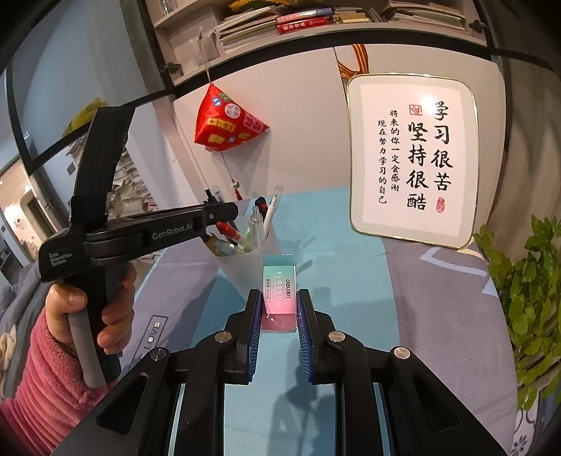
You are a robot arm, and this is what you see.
The spot at (177, 90) appears at a camera distance of 0.529 m.
Compared with the spot at (457, 234), the spot at (333, 88) is farther from the lens by 0.219 m.
Of the spot at (104, 162) and the spot at (370, 337), the shallower in depth is the spot at (104, 162).
The spot at (176, 335) lies at a distance from the spot at (370, 337) of about 0.251 m.
The Euclidean distance from the spot at (177, 90) to the spot at (104, 162) measures 0.665 m.
As far as I can tell, the spot at (387, 321) is 0.202 m from the camera.
A string stretched from the spot at (457, 234) to the spot at (333, 88) would measure 0.450 m.
From the viewpoint of this photo, the spot at (176, 335) is 0.259 m away.
